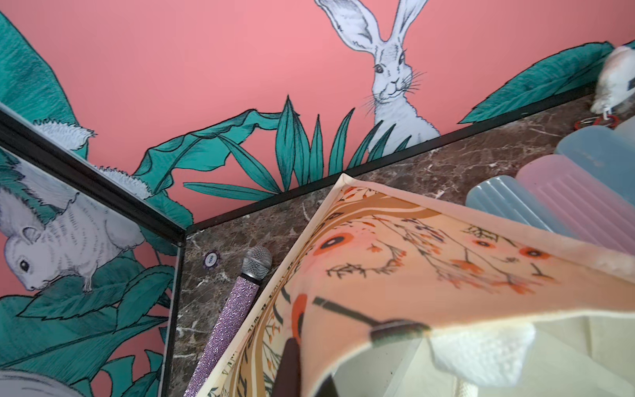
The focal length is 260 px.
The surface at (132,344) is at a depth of 448 mm.
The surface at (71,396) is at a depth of 341 mm.
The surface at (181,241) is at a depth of 612 mm.
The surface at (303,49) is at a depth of 367 mm.
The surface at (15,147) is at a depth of 355 mm.
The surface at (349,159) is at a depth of 544 mm.
